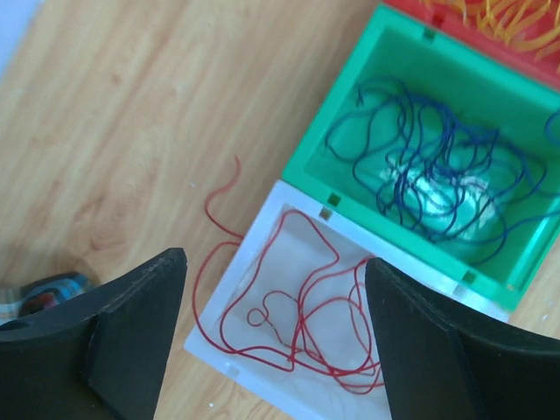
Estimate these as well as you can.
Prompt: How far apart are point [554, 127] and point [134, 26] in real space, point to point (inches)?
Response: 12.7 inches.

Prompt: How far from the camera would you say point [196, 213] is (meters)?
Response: 0.312 meters.

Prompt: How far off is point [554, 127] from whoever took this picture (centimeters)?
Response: 23.0 centimeters.

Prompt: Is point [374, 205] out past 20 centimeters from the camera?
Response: Yes.

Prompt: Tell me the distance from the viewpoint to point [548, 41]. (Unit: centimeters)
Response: 28.2 centimeters.

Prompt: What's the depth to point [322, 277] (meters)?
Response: 0.294 meters.

